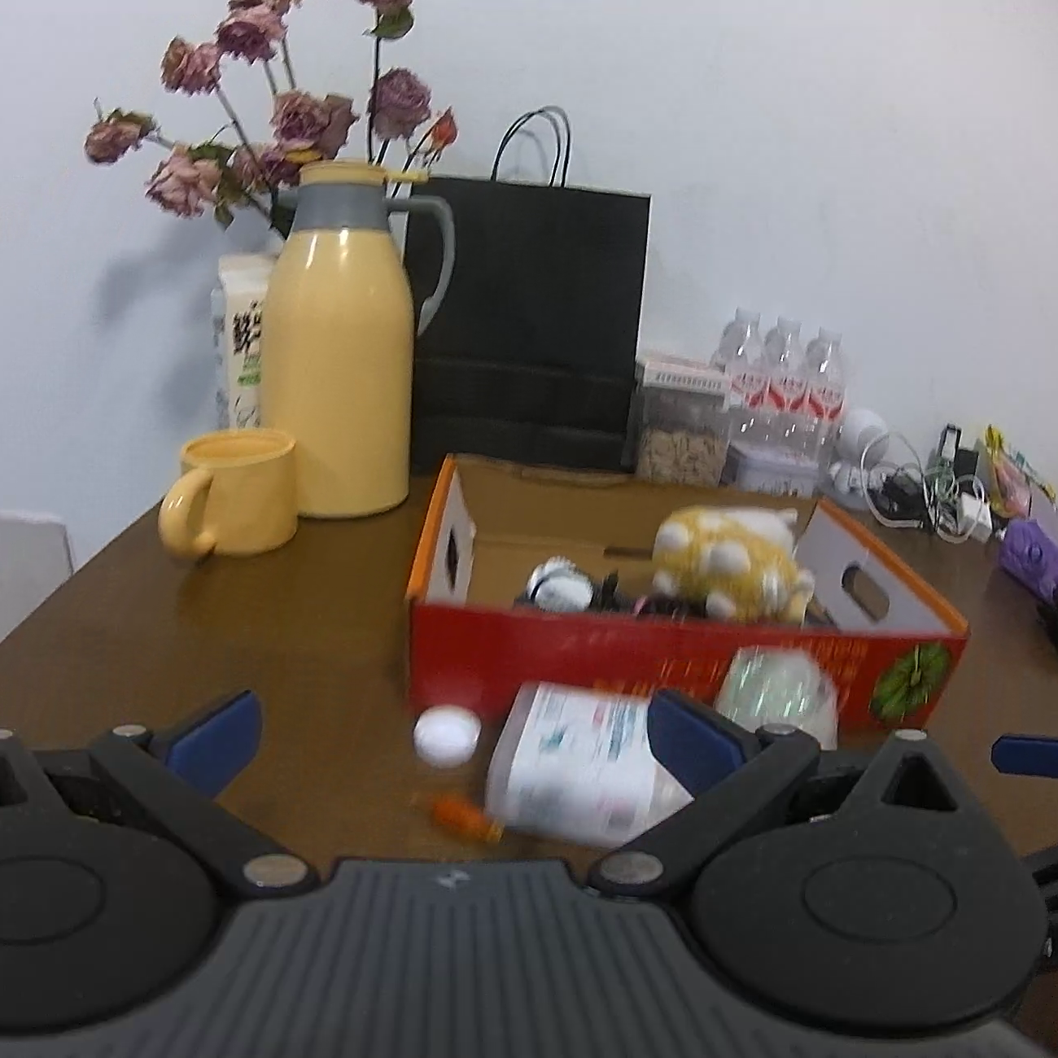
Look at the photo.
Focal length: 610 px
Operator: If I poke the yellow thermos on its right side, will it slide toward the centre of the photo?
Robot: no
Operator: For someone behind the camera facing the same way, is the yellow thermos on their right-hand side?
Robot: no
Operator: Relative to the yellow thermos, does the white labelled bottle at (581, 769) belong to the foreground or the background of the shot?
Robot: the foreground
